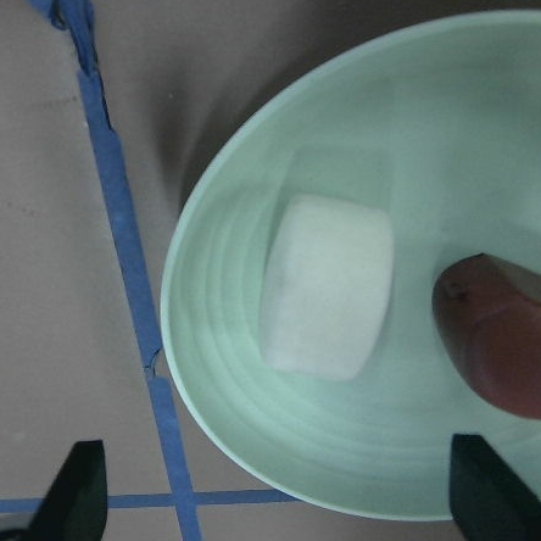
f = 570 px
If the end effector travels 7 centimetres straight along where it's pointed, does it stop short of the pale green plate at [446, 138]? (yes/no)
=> no
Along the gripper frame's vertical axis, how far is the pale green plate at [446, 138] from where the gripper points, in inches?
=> up: 3.6 inches
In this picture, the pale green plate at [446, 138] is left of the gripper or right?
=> right
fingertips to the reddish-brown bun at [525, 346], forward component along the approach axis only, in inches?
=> around 0.6 inches
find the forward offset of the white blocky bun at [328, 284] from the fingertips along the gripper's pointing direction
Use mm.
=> around 14 millimetres
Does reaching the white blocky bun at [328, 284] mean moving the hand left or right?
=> right
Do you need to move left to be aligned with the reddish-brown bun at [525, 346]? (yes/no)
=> no
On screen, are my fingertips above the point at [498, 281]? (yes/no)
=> no
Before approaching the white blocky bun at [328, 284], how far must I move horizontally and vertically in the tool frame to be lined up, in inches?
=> right: 0.7 inches and up: 1.8 inches
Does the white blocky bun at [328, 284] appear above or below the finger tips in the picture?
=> above
